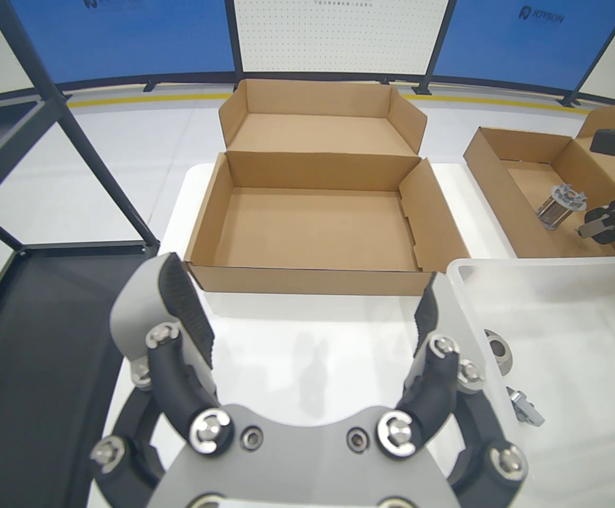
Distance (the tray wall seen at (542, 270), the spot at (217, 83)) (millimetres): 2074
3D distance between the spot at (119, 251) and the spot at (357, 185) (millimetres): 567
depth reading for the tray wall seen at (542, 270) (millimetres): 277
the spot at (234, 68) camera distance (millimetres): 1638
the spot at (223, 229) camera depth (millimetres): 385
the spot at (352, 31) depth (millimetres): 1518
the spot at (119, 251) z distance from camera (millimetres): 578
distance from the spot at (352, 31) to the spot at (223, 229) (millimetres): 1763
